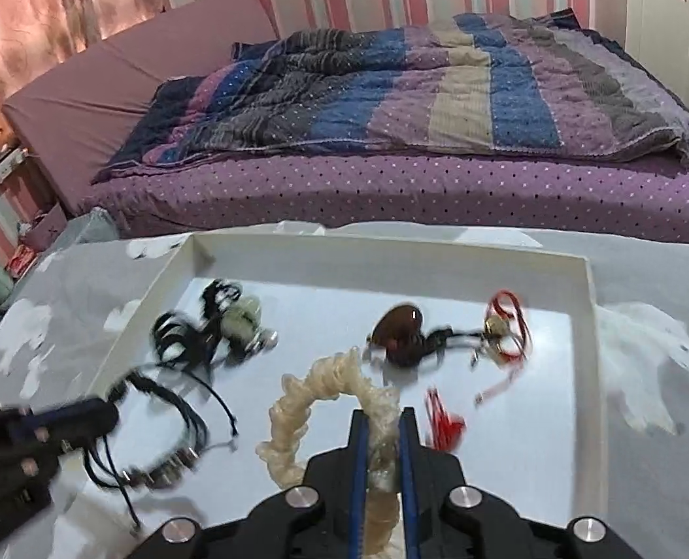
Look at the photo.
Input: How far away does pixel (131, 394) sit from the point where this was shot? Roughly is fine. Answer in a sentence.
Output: From the viewpoint of this photo, pixel (131, 394) is 0.28 m away.
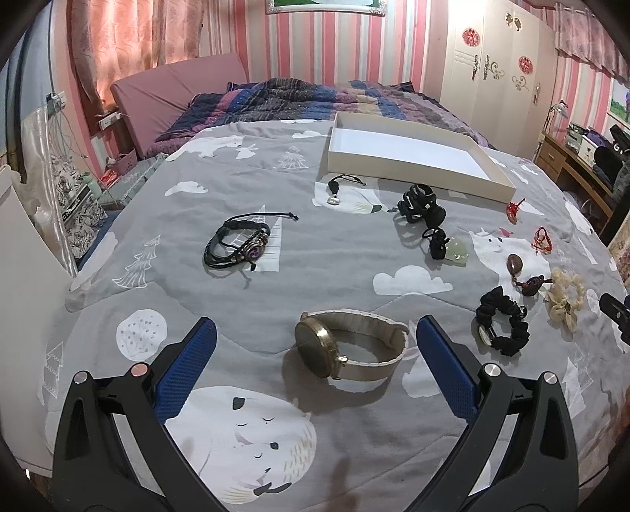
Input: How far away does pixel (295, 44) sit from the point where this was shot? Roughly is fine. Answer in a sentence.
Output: From the viewpoint of this photo, pixel (295, 44) is 2.09 m away.
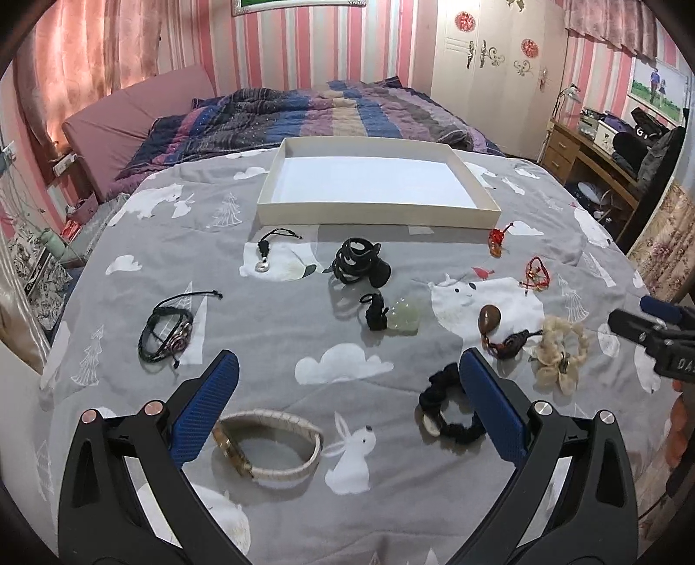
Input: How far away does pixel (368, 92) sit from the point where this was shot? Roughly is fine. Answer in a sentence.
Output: From the viewpoint of this photo, pixel (368, 92) is 1.81 m away.
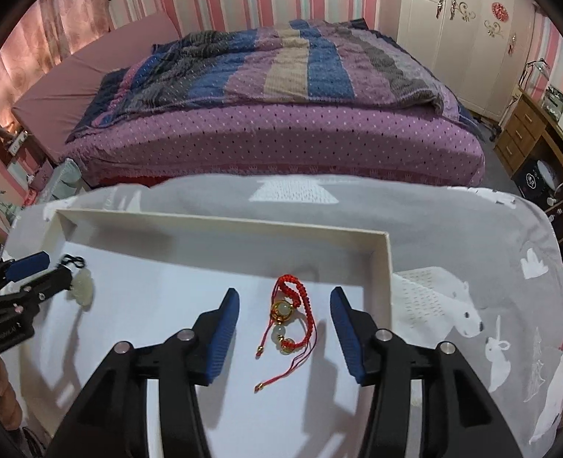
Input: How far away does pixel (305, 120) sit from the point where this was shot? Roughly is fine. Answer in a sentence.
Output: From the viewpoint of this photo, pixel (305, 120) is 0.69 m away.
